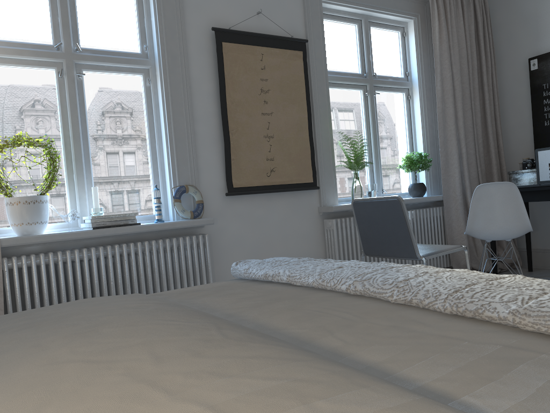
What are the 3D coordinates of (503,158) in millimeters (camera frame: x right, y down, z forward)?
(2144, -528, 4468)

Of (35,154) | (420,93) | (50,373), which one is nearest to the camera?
(50,373)

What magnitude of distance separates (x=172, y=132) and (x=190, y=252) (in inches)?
30.8

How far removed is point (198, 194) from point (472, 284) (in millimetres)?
2302

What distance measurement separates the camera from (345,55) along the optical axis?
4.02m

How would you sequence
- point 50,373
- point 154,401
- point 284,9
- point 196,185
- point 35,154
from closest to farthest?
point 154,401 < point 50,373 < point 35,154 < point 196,185 < point 284,9

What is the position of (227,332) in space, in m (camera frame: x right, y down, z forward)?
(-0.08, 0.20, 0.81)

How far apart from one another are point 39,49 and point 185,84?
0.86 metres

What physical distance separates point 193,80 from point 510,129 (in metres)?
3.11

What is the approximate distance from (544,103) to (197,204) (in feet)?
10.5

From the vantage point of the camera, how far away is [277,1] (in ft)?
11.6

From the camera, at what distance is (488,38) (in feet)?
14.6

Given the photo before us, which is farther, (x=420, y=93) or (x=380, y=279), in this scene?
(x=420, y=93)

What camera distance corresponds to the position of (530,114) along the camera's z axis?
4.37 m

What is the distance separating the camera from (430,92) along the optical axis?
14.3 ft

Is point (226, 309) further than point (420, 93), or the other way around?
point (420, 93)

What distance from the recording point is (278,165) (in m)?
3.46

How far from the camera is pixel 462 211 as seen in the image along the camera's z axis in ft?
13.7

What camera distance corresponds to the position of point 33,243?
248 cm

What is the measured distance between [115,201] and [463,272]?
7.74 feet

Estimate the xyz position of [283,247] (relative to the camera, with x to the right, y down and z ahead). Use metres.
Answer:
(0.06, 0.23, 3.51)

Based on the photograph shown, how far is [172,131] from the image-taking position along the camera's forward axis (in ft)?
10.0
